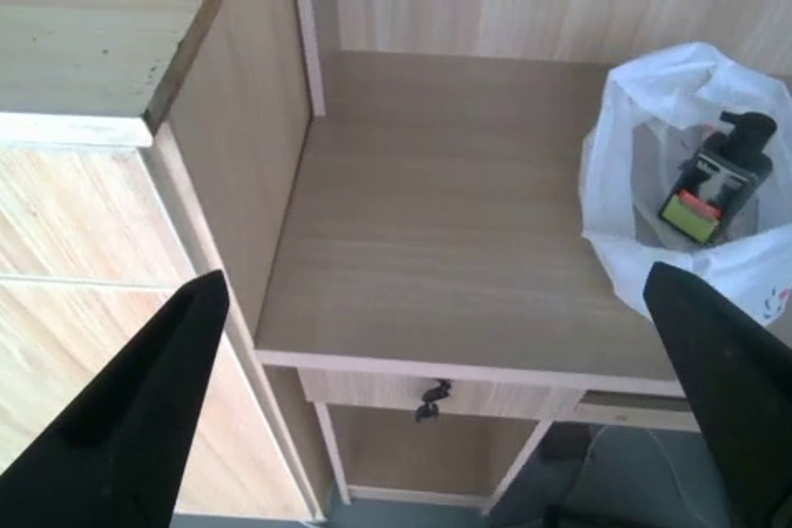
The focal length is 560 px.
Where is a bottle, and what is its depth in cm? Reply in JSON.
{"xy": [728, 166], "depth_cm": 48.3}
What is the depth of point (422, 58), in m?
0.72
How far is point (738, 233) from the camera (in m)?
0.55
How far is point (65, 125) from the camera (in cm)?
27.1
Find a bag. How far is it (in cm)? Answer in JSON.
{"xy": [676, 85], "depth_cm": 56.9}
